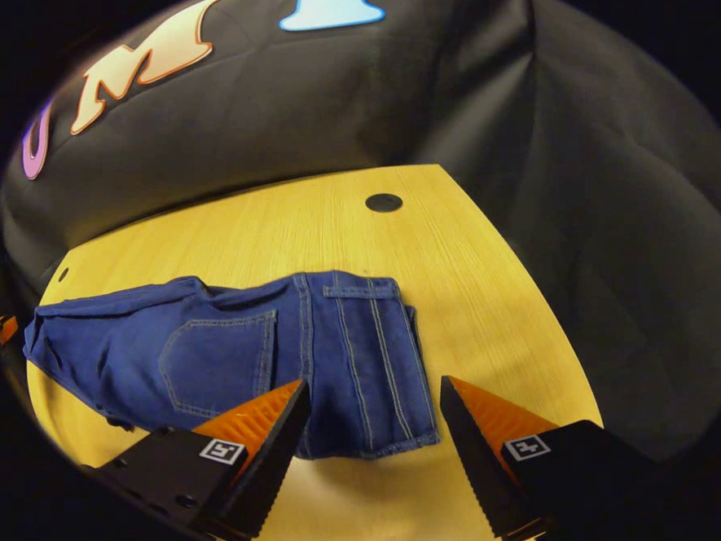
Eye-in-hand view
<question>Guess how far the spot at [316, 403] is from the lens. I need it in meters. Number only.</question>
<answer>0.161</answer>
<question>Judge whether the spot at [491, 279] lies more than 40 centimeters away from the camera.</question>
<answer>no</answer>
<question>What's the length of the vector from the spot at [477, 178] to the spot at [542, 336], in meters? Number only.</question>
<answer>0.385</answer>
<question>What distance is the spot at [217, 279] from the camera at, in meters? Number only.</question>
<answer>0.271</answer>
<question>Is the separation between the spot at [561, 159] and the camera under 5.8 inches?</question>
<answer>no</answer>
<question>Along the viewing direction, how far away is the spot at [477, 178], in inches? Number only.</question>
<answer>17.8</answer>
